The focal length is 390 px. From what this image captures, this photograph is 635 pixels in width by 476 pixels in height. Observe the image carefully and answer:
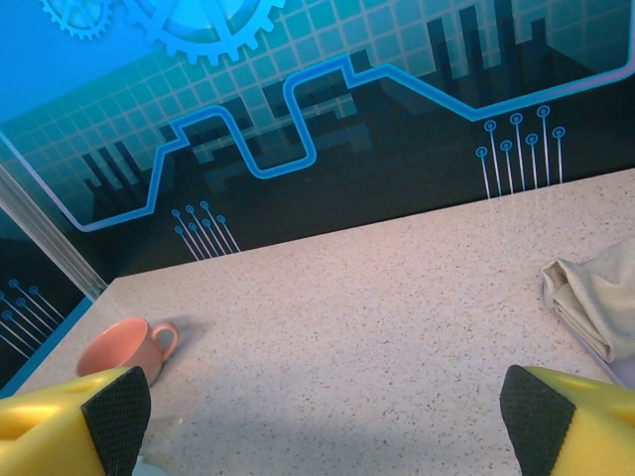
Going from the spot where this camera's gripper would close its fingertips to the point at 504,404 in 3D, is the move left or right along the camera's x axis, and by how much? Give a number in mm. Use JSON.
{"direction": "right", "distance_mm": 43}

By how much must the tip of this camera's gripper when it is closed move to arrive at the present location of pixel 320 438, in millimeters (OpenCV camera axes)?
(1, 180, 328)

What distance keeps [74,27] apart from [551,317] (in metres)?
0.808

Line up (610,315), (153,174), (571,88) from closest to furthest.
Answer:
(610,315)
(571,88)
(153,174)

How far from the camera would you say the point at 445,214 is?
26.24 inches

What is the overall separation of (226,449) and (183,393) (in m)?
0.136

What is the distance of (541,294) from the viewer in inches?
18.34

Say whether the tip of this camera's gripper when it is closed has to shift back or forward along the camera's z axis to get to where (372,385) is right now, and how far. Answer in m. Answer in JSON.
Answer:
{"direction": "forward", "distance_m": 0.359}

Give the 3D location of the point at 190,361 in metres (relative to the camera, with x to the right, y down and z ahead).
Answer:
(-0.202, 0.187, 0.605)

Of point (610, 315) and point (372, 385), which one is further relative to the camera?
point (372, 385)

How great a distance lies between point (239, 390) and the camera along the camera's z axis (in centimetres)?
52.1

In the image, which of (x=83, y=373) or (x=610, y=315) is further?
(x=83, y=373)

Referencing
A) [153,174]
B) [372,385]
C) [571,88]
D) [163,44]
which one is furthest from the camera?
[153,174]

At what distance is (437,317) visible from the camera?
0.495m

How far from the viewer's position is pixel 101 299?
2.949ft

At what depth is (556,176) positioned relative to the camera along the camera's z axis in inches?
24.40

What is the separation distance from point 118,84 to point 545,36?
666mm

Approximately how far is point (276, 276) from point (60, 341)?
53.3cm

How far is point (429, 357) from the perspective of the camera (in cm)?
45.4

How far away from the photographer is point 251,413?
483 millimetres

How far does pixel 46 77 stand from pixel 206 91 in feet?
0.989

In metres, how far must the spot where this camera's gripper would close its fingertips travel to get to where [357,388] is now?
0.391

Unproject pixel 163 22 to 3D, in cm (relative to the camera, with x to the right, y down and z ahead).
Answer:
(-24.0, -33.8, 59.2)

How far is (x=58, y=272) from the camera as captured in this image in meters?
0.912

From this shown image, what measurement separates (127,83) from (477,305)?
2.162ft

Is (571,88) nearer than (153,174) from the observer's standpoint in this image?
Yes

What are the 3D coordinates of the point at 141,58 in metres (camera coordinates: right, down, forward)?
(-0.291, -0.302, 0.631)
